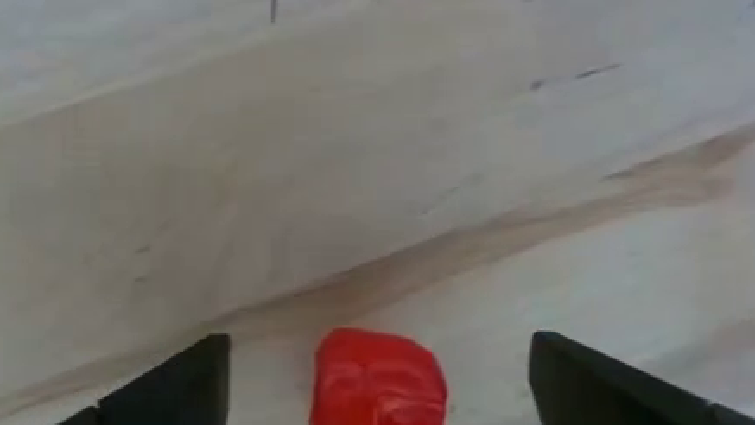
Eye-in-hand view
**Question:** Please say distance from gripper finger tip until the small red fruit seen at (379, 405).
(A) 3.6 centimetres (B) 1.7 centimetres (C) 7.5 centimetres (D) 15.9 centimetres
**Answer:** (B) 1.7 centimetres

